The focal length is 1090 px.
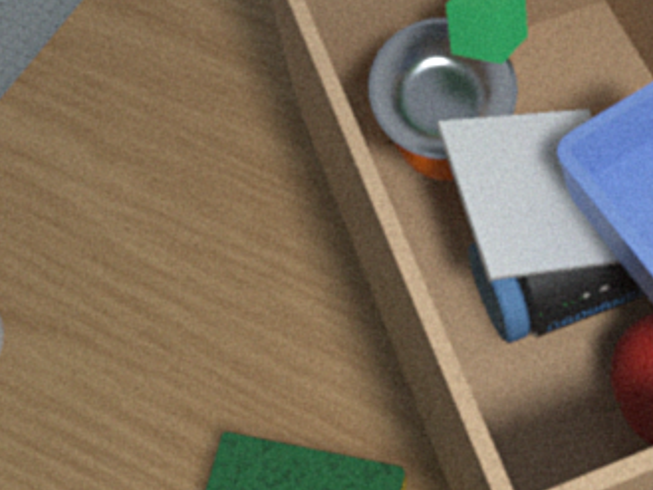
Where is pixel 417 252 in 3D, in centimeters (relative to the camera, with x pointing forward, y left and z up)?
(75.0, -6.3, -0.5)

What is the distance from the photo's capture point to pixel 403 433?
27.62 inches

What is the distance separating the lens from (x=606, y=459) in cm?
67.6

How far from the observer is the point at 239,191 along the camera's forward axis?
0.791 m

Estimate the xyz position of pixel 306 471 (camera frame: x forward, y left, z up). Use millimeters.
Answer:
(668, 11, -133)

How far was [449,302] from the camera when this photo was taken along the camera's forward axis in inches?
28.83

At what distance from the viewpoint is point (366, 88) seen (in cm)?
81.4

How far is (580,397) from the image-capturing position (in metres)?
0.694

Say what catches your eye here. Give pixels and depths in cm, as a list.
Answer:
- tile (521, 193): 65.0 cm
- block (487, 20): 63.8 cm

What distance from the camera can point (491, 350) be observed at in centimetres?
71.5

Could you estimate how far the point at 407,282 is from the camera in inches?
19.90
